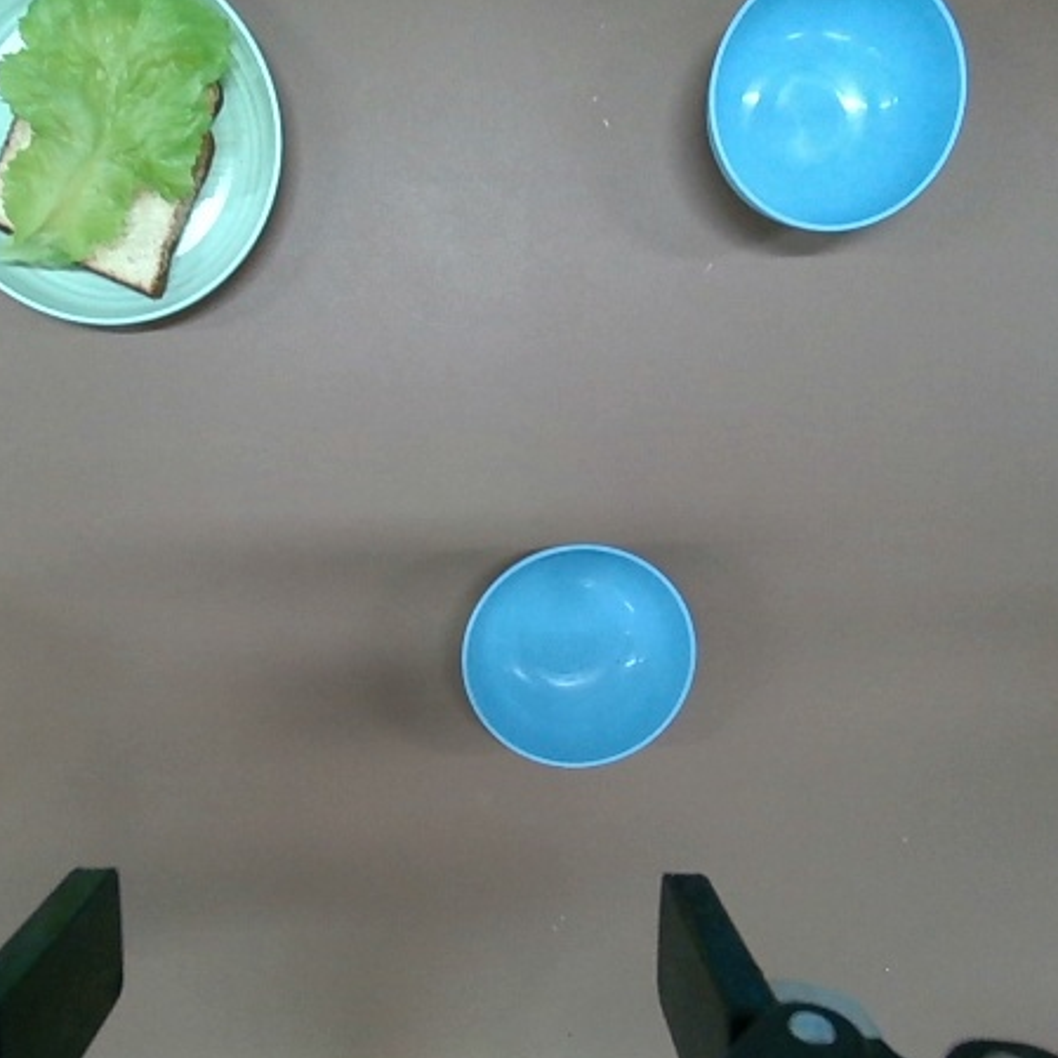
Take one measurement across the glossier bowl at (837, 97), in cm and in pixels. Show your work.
Physical size ≈ 13.2 cm
Edges: (708, 102), (967, 102)
Size in the image = 967 - 708 = 259 px
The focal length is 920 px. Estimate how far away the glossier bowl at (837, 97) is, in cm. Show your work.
Depth = focal length * physical size / size in the image = 920 * 13.2 / 259 = 46.9 cm
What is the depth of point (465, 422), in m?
0.544
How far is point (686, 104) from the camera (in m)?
0.511
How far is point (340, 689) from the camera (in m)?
0.575
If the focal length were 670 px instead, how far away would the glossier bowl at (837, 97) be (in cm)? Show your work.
Depth = focal length * physical size / size in the image = 670 * 13.2 / 259 = 34.1 cm
